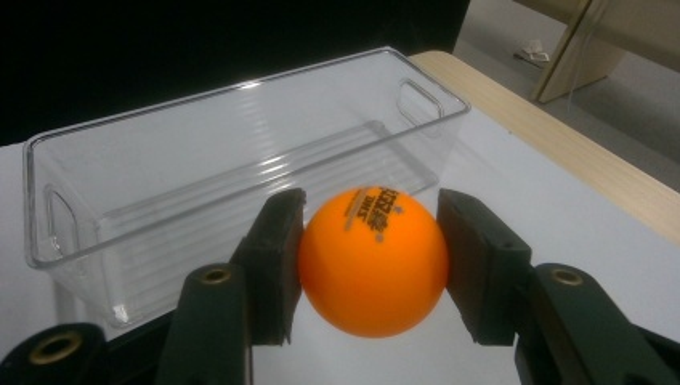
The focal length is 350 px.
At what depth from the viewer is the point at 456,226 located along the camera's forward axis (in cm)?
8.3

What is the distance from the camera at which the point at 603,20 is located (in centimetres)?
128.2

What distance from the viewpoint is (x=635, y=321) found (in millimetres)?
218

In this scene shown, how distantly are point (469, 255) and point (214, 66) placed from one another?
1224mm

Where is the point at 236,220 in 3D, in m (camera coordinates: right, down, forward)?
(-0.056, 0.015, 0.189)

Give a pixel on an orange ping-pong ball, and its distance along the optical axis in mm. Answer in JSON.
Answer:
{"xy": [372, 260], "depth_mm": 69}

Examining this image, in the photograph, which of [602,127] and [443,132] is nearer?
[443,132]

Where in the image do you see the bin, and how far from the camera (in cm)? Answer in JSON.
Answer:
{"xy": [241, 161], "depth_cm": 28.7}

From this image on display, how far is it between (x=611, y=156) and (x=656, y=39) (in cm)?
123.9

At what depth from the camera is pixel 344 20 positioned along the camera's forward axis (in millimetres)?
1286

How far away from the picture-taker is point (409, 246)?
0.072 m

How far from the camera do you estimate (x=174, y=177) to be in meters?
0.261

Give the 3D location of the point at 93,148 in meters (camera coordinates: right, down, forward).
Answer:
(-0.152, -0.028, 0.214)

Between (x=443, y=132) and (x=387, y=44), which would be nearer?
(x=443, y=132)

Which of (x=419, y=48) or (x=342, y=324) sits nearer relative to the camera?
(x=342, y=324)

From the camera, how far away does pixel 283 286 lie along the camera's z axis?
7.1 cm

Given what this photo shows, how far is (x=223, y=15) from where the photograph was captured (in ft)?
3.416

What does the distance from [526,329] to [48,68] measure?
119.6 cm

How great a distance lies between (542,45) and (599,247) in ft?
7.067
